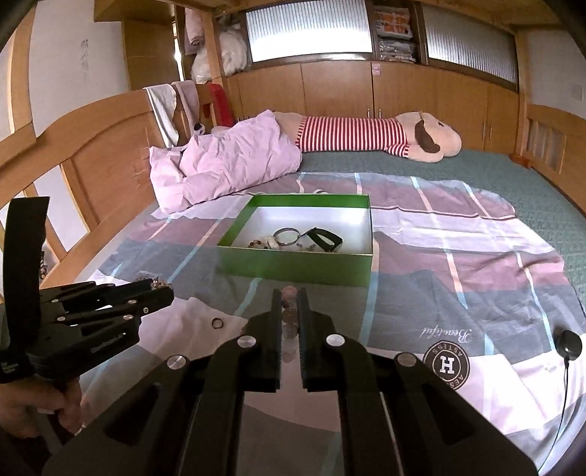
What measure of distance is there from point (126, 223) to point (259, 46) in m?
1.211

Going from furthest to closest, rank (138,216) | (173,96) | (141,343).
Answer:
1. (173,96)
2. (138,216)
3. (141,343)

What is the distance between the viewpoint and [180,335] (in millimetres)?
331

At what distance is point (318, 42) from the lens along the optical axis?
95.9 cm

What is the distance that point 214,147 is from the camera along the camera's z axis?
74.2cm

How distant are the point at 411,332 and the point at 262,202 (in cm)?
43.4

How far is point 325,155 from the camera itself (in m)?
0.988

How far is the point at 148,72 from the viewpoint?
4.722 ft

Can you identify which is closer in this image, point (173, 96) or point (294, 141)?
point (173, 96)

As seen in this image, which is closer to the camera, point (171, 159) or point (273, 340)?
point (273, 340)

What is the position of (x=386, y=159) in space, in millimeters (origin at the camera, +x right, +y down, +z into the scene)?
(399, -336, 894)

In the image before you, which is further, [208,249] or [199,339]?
[208,249]

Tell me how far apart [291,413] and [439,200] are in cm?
64.4

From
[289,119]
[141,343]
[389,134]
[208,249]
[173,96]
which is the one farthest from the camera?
[289,119]

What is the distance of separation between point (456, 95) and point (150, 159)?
1561 millimetres

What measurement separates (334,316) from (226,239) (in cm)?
24.8

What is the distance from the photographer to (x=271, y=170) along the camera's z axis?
2.524 feet

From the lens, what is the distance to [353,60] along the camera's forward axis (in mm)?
934

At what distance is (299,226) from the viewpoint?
54.3 centimetres

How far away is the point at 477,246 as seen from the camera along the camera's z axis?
403 millimetres

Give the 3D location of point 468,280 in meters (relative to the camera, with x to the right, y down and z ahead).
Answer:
(0.332, 0.080, 0.339)

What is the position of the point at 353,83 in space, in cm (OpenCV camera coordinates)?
(32.6, -83.0, 101.6)

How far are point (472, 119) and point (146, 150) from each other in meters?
1.673
